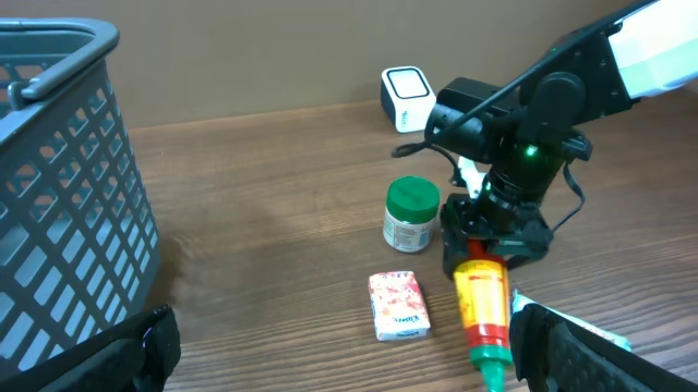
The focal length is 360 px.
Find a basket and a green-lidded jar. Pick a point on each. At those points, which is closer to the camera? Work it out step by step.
Basket: at (79, 229), depth ~ 27.7 cm
Green-lidded jar: at (412, 192), depth ~ 44.8 cm
Compare the depths: 27.7 < 44.8
Answer: basket
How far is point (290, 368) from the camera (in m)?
0.366
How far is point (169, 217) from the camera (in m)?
0.532
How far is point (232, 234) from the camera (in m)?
0.505
